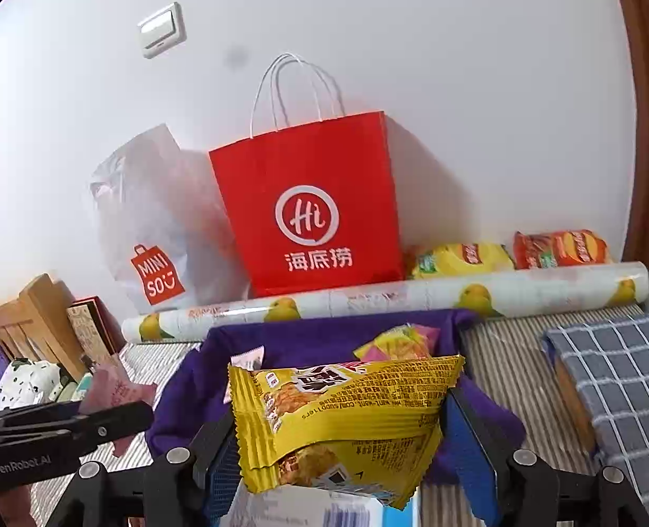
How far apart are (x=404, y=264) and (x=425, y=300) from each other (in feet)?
0.355

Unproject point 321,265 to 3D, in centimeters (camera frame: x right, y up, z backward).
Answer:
(-0.4, -0.3, -45.4)

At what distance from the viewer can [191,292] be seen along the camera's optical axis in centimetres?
47.6

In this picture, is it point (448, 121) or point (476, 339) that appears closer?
point (476, 339)

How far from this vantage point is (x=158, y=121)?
1.614 ft

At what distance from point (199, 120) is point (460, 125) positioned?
0.412 meters

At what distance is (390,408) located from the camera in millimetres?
88

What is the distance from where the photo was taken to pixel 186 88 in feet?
1.503

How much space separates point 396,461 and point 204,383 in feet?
1.112

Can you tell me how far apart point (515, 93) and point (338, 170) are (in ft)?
0.995

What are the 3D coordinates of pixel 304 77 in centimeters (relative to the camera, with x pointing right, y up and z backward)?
(-3.4, 28.0, -43.2)

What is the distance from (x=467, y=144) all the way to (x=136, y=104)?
1.880 feet

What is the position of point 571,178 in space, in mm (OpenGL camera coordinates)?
(402, 159, -417)

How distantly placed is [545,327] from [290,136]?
40.3cm

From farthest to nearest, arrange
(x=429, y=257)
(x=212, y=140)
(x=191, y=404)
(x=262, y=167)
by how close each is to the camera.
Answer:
(x=212, y=140), (x=429, y=257), (x=262, y=167), (x=191, y=404)

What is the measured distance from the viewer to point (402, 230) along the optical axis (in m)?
0.524

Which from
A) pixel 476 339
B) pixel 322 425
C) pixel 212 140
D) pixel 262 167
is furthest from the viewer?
pixel 212 140

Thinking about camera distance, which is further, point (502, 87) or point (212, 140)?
point (212, 140)

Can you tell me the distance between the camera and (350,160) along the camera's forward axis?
1.241ft

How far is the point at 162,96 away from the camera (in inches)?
18.44

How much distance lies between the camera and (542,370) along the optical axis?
0.948 feet

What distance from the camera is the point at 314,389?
0.093 metres

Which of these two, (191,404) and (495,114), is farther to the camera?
(495,114)
